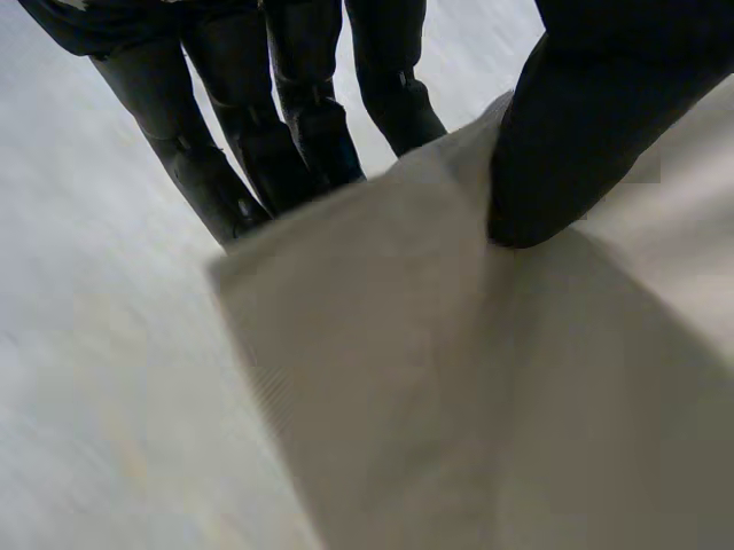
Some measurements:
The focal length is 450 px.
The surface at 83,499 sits 21 in from the camera.
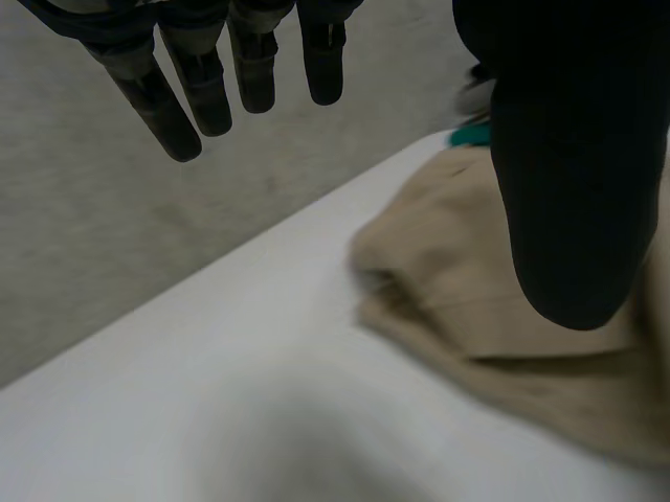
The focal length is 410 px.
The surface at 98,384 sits 20 in from the camera.
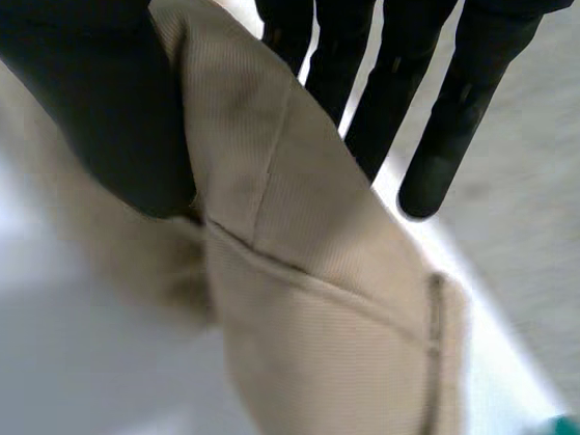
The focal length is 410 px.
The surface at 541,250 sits 22 in from the camera.
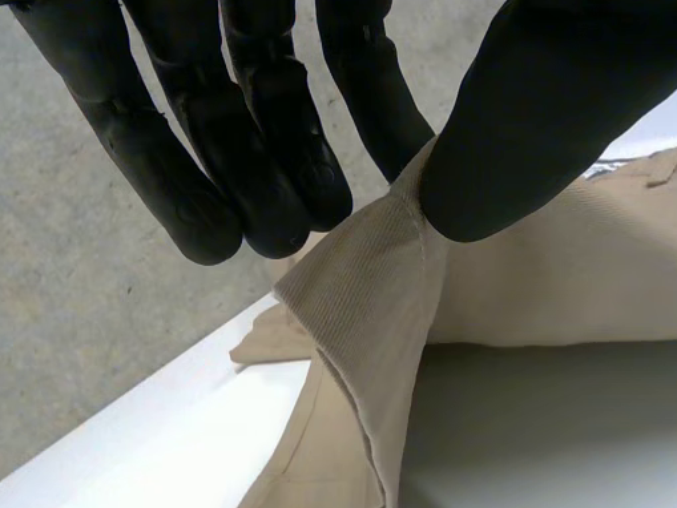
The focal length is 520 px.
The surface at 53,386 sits 23 in from the camera.
